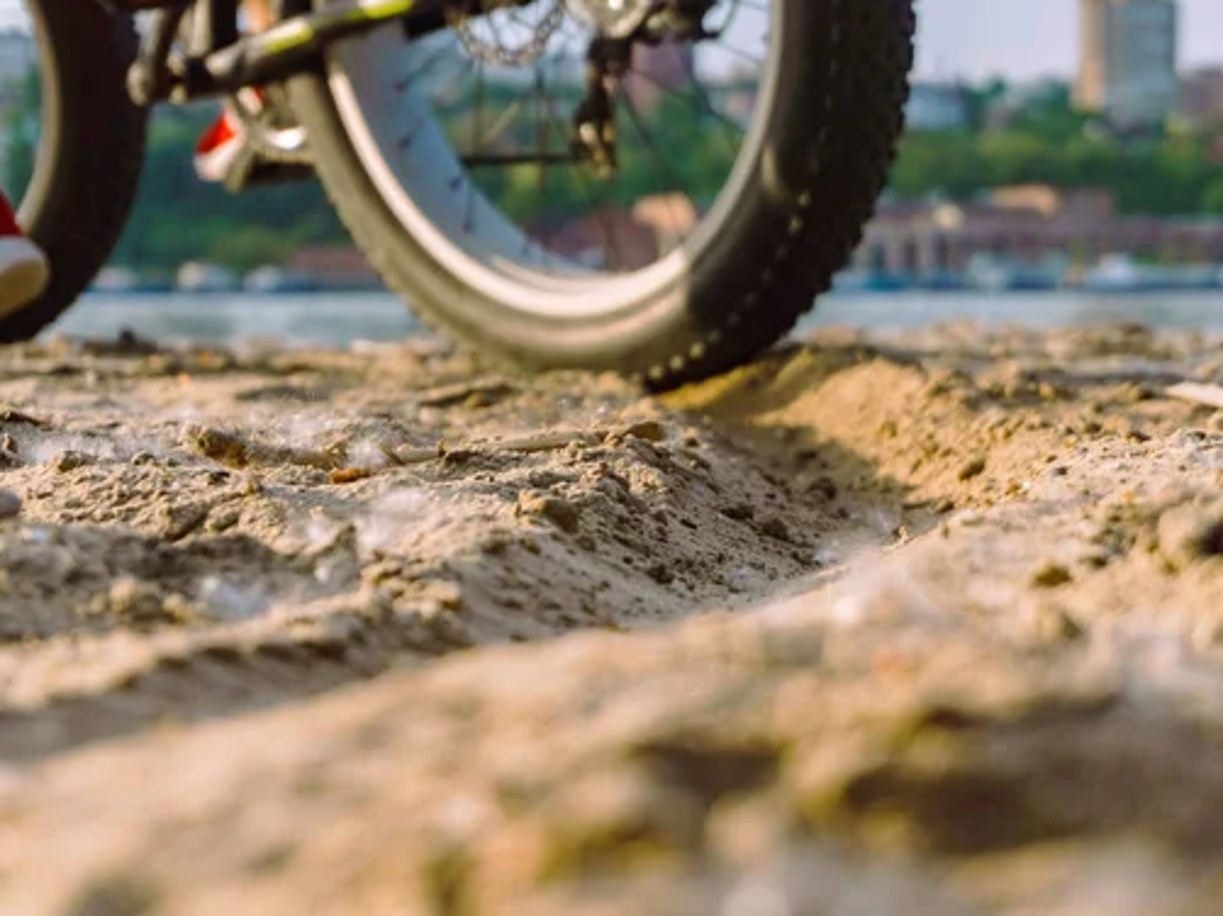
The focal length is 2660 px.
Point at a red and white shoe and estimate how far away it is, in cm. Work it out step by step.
Position in the image: (244, 154)
Opposite edges: (196, 164), (300, 127)
Size in pixels = √((300 - 196)² + (164 - 127)²) = 110 px
Actual size ≈ 12.9 cm
Distance from the camera = focal length · actual size / size in pixels = 2660 · 12.9 / 110 = 311.9 cm
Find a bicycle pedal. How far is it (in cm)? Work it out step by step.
Position in the image: (264, 174)
Opposite edges: (222, 181), (315, 171)
Size in pixels = √((315 - 222)² + (181 - 171)²) = 94 px
Actual size ≈ 10.8 cm
Distance from the camera = focal length · actual size / size in pixels = 2660 · 10.8 / 94 = 305.6 cm
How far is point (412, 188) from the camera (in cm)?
308.1
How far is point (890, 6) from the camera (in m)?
3.009
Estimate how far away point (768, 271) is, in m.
3.023
